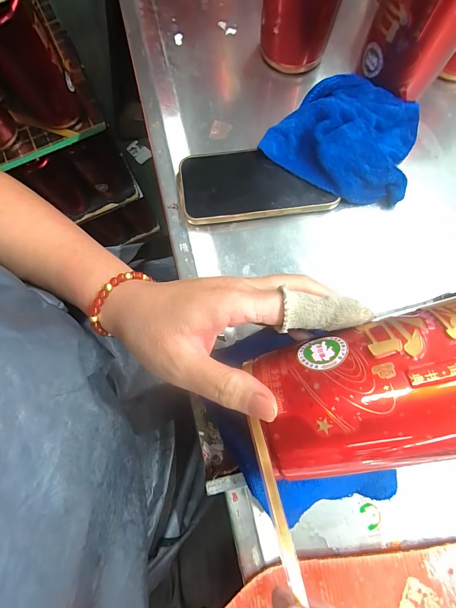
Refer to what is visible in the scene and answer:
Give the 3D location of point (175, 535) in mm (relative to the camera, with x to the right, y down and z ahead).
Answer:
(-54, 241, 310)

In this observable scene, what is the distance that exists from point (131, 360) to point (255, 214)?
199 millimetres

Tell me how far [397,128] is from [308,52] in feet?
0.434

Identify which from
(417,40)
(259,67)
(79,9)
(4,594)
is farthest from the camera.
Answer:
(79,9)

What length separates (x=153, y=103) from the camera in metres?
0.332

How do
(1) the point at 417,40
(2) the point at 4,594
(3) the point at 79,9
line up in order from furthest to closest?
1. (3) the point at 79,9
2. (1) the point at 417,40
3. (2) the point at 4,594

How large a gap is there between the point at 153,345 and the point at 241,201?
18.7 cm

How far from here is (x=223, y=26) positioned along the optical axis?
0.364 metres

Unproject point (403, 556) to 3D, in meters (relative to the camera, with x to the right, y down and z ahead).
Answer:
(0.136, 0.196, 0.231)

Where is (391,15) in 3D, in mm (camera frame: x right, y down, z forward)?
(133, -235, 242)

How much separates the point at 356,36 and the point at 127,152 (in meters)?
0.929

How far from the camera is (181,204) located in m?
0.308

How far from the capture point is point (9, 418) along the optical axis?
0.488 ft

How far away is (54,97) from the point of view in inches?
18.85

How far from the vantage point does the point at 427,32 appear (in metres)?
0.240

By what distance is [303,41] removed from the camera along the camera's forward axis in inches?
12.75

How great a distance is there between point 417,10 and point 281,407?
12.22 inches

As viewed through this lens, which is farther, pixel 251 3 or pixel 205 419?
pixel 251 3

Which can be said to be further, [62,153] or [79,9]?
[79,9]

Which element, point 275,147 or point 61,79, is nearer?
point 275,147

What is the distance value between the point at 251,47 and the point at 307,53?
69mm

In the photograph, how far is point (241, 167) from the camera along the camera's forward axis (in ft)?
1.017

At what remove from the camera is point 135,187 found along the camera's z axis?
732mm
